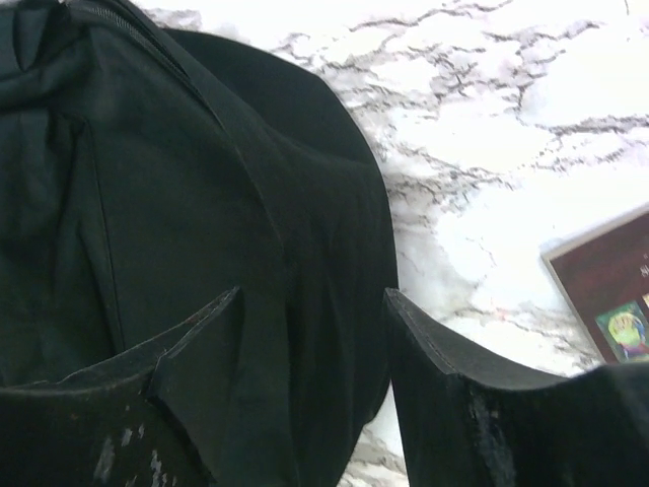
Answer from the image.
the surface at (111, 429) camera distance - 2 in
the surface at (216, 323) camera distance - 4 in
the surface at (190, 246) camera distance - 10 in
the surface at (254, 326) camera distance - 9 in
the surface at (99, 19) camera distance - 9 in
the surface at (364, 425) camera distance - 10 in
